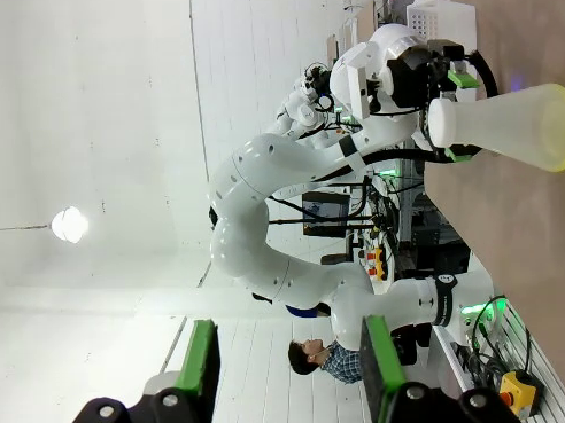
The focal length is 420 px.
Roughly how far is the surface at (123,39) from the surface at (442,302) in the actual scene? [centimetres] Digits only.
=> 420.6
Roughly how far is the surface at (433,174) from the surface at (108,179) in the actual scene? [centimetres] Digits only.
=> 419.8
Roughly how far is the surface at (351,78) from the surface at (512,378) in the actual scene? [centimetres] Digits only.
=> 62.5
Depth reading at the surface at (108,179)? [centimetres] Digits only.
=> 442.2
